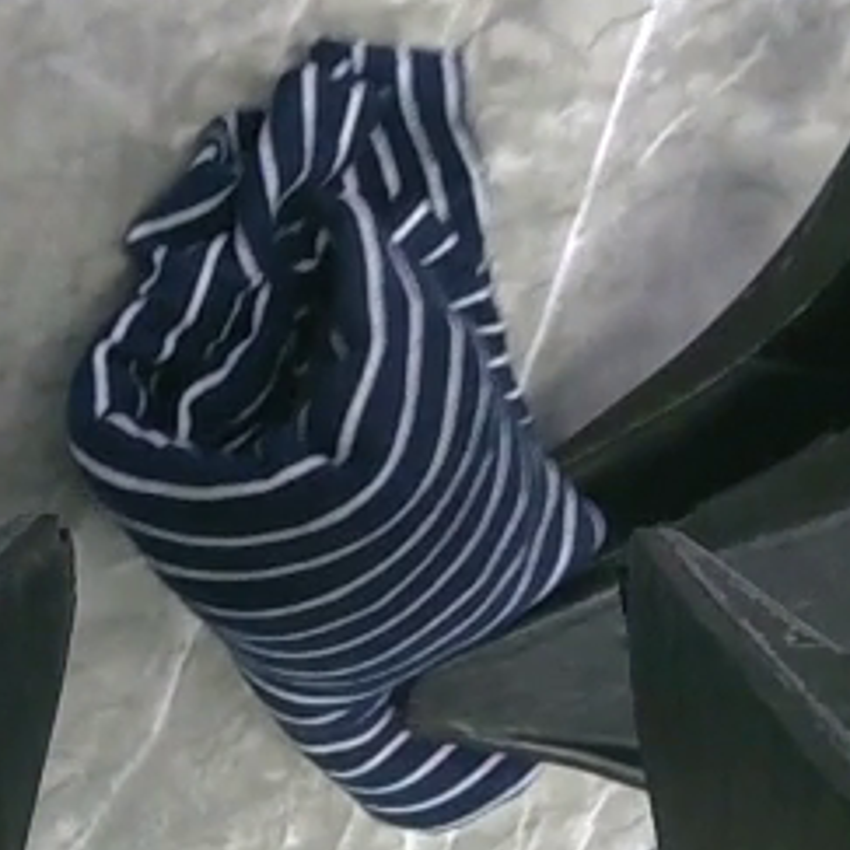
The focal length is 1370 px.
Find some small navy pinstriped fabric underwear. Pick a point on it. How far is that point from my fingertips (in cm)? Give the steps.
Where the fingertips would meet: pixel (346, 553), depth ~ 14.9 cm
Small navy pinstriped fabric underwear: pixel (302, 418), depth ~ 17.6 cm
Ahead = object depth - fingertip depth = 17.6 - 14.9 = 2.7 cm
Right of the fingertips ~ -0.7 cm
Down from the fingertips ~ -1.4 cm
Straight-line distance = sqrt(ahead**2 + right**2 + down**2) = sqrt(2.7**2 + (-0.7)**2 + (-1.4)**2) = 3.1 cm
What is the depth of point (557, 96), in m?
0.239
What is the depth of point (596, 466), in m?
0.228
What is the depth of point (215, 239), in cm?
18.7
